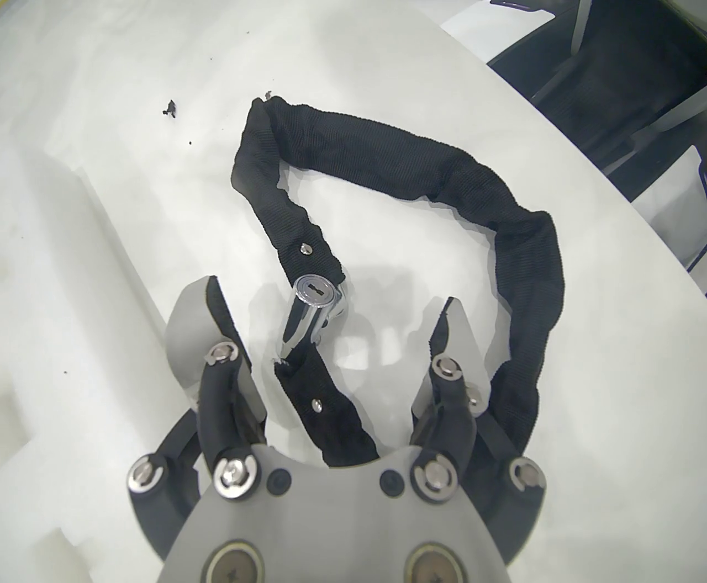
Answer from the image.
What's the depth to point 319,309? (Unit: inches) 4.3 in.
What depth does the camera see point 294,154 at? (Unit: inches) 6.0 in.
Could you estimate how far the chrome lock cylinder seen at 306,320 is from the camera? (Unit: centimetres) 11.1 cm.
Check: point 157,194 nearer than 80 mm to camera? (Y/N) N.
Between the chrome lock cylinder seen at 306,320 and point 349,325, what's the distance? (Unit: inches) 1.6 in.
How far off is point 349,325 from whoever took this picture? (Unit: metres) 0.146 m.
